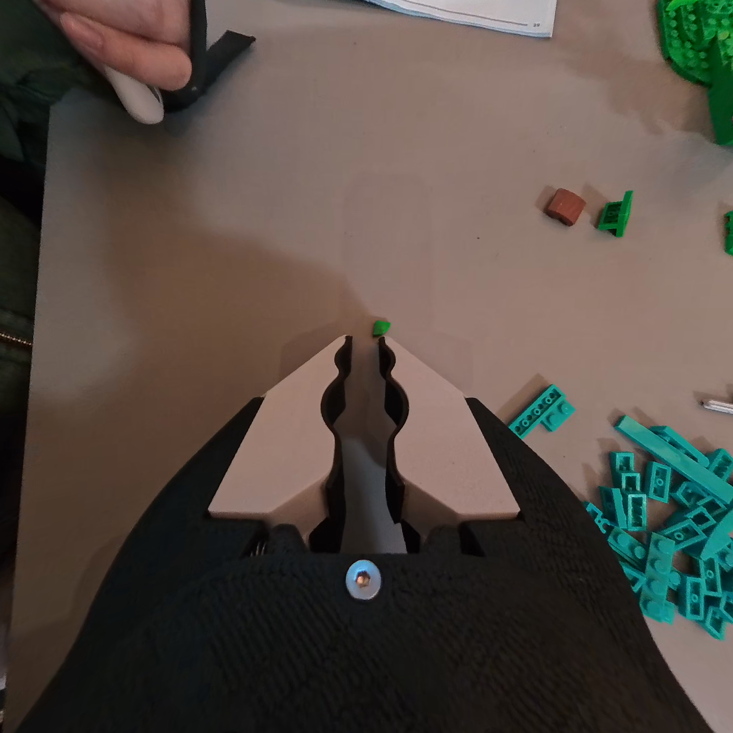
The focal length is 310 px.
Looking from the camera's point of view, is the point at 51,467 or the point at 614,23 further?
the point at 614,23

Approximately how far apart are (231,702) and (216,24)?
12.73 inches

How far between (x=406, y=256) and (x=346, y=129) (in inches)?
3.59

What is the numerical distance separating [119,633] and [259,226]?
17.2 cm

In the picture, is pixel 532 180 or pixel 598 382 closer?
pixel 598 382

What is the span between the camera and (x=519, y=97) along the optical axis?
7.51 inches

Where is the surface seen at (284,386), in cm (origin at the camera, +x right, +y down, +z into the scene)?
(-2.7, 0.7, 10.0)

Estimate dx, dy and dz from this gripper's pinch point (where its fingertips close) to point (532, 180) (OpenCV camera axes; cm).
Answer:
(9.7, -9.4, 2.5)

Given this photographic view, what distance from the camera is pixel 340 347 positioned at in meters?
0.122

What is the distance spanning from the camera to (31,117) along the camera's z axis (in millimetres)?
183

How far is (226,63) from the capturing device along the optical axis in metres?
0.193

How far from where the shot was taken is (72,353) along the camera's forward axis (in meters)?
0.154

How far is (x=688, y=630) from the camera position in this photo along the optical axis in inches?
5.08

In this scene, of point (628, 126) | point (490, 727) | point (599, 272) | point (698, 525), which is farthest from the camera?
point (628, 126)

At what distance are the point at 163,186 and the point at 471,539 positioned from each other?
0.224 meters

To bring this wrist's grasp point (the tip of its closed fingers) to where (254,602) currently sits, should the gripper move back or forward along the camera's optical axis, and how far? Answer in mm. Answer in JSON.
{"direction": "back", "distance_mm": 106}

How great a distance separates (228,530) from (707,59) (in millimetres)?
354

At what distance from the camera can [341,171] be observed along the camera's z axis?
0.178m

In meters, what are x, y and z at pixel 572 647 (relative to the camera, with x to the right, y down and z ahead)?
(0.029, 0.039, 0.043)

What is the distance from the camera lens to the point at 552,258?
0.549ft

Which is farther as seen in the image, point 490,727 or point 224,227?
point 224,227

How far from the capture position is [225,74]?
7.60 inches

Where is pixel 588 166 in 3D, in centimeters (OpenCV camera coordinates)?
(13.0, -11.7, 18.0)

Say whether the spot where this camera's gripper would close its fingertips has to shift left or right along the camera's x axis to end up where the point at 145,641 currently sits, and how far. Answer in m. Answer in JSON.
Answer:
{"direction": "left", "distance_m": 0.031}

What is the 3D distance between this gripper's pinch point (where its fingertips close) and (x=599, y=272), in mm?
132

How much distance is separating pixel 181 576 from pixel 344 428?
9.6 centimetres

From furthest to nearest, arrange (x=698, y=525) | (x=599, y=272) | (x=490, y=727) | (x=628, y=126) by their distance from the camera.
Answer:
(x=628, y=126) → (x=599, y=272) → (x=698, y=525) → (x=490, y=727)
